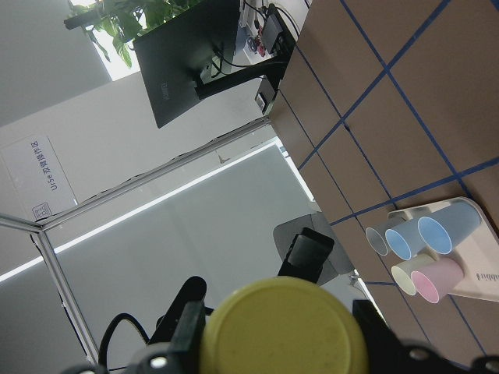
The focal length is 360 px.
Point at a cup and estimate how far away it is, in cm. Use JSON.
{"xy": [442, 229], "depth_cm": 69.5}
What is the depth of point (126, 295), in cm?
238.1
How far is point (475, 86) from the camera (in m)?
0.542
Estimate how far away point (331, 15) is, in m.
0.773
